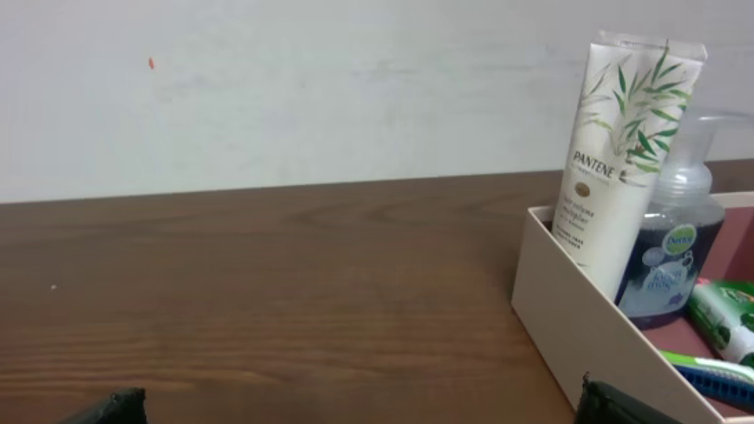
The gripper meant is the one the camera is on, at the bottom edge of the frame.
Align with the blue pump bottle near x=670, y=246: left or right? right
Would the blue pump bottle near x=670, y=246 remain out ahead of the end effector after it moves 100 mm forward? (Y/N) Y
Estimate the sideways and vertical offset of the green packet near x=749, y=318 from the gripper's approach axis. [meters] right 0.275 m, down 0.106 m
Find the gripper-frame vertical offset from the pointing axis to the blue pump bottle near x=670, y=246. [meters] down 0.059 m
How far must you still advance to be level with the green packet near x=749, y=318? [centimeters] 18.5 cm
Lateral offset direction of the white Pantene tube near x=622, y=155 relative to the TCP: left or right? right
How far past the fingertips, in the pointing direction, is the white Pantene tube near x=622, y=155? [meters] 0.176 m
